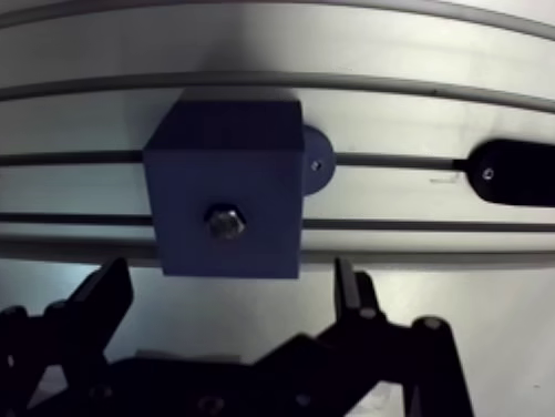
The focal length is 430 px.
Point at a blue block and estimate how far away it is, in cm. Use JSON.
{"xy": [223, 150], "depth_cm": 18.3}
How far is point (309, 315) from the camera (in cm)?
33.1
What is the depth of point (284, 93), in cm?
23.7
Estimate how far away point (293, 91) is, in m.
0.237
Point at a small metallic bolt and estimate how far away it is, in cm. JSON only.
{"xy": [226, 222], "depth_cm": 20.0}
